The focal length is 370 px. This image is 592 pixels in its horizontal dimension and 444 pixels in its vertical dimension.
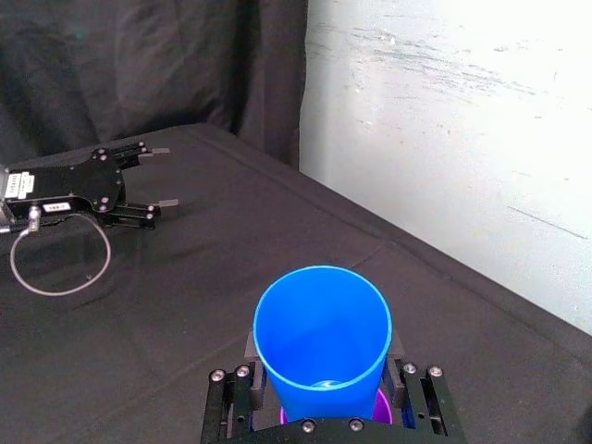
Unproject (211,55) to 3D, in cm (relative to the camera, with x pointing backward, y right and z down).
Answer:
(-76.0, -18.5, -36.1)

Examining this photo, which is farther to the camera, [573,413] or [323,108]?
[323,108]

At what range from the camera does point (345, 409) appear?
15.0 cm

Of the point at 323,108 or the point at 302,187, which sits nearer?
the point at 302,187

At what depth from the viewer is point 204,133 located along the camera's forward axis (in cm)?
78.9

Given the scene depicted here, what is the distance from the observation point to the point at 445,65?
63.5 cm

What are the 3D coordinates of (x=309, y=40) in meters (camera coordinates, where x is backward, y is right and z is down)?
(-0.879, 0.024, -0.455)

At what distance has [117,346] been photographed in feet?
1.13

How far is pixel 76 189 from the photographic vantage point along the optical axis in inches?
13.60

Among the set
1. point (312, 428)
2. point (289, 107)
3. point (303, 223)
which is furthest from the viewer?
point (289, 107)

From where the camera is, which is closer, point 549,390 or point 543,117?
point 549,390

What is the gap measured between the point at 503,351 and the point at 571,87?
39.8 cm

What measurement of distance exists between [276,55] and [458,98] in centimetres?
38.8

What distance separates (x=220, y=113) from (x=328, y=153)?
11.74 inches

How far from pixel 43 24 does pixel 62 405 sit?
0.63 meters

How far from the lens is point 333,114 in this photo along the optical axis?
0.91 metres

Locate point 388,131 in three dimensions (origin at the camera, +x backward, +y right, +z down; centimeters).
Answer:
(-78.9, 19.2, -20.9)

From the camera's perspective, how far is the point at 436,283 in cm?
41.2

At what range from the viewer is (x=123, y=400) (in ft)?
0.98

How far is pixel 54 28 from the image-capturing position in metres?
0.62

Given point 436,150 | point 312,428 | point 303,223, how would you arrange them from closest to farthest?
1. point 312,428
2. point 303,223
3. point 436,150

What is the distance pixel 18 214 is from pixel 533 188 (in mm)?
692

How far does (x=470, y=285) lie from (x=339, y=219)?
7.52 inches
